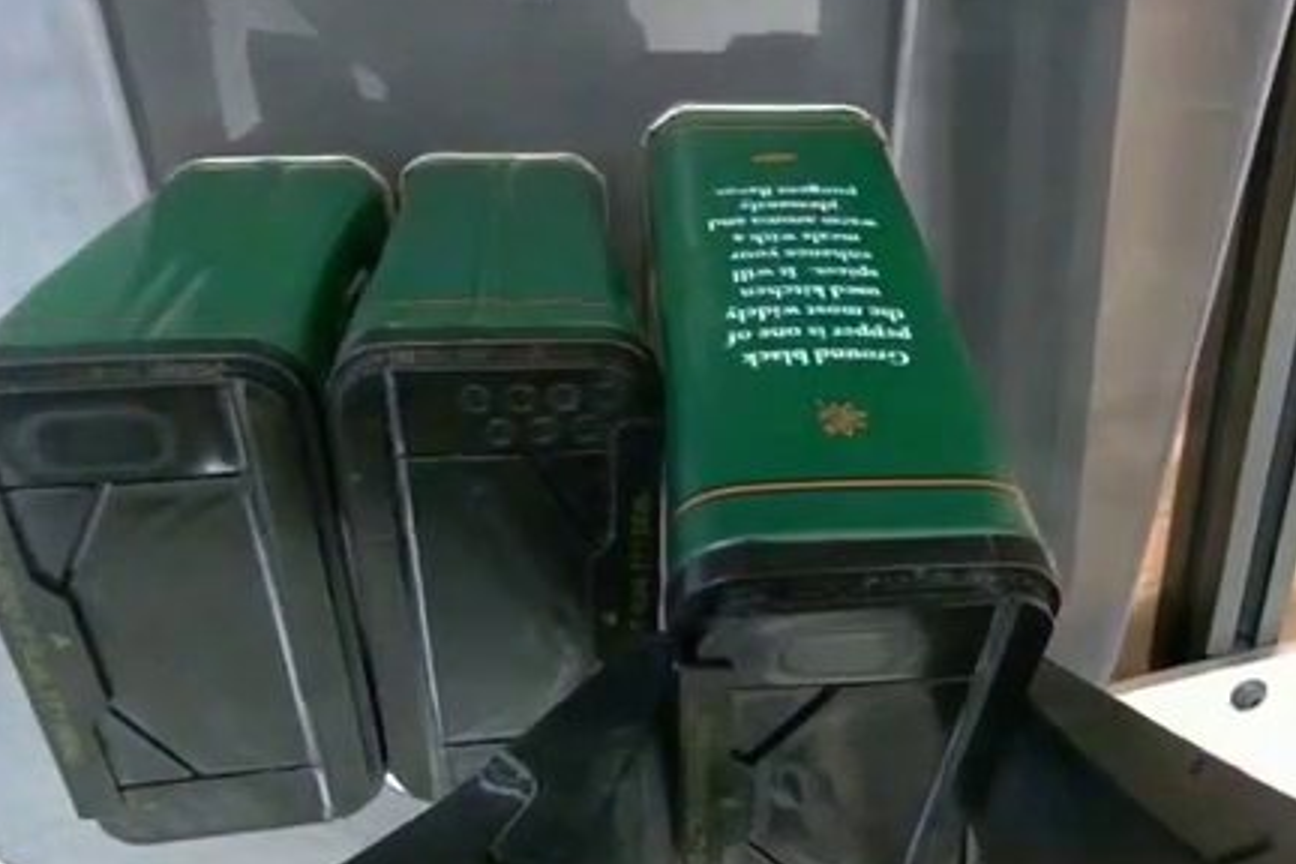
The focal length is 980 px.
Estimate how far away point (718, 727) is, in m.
0.086
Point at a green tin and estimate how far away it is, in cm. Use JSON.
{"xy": [127, 460], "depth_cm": 9.0}
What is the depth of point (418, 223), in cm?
12.3
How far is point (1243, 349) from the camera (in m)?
0.199
